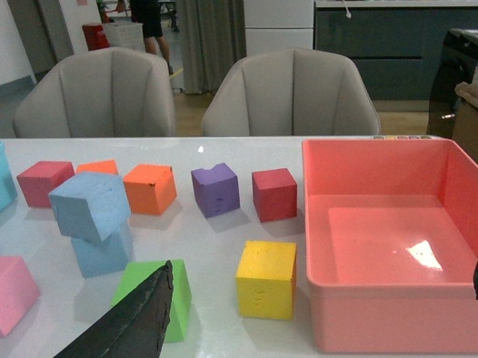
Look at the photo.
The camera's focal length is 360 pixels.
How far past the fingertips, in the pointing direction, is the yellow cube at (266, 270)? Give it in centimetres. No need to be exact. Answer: approx. 21 centimetres
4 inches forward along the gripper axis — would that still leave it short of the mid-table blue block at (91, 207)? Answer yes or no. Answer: yes
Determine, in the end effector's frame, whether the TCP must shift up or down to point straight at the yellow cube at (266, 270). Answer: down
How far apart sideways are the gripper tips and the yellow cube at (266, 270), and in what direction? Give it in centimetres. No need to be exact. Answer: left: 2 centimetres
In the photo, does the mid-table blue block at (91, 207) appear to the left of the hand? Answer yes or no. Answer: yes
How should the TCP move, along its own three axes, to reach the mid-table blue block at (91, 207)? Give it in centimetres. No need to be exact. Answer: left: 22 centimetres, then down: 15 centimetres, then forward: 26 centimetres
